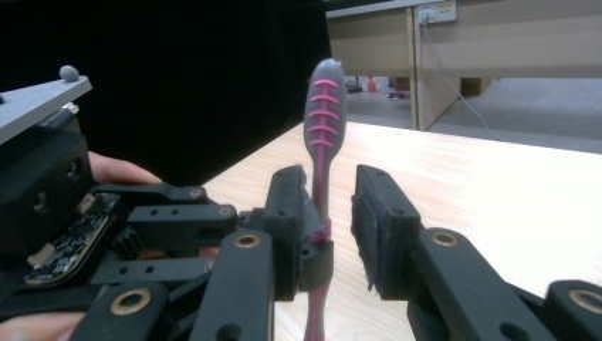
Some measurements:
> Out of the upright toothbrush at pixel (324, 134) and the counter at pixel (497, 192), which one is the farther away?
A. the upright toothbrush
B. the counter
B.
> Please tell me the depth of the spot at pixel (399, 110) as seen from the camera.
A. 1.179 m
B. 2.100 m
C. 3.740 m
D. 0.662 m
B.
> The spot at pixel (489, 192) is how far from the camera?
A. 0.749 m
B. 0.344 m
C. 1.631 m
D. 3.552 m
B.
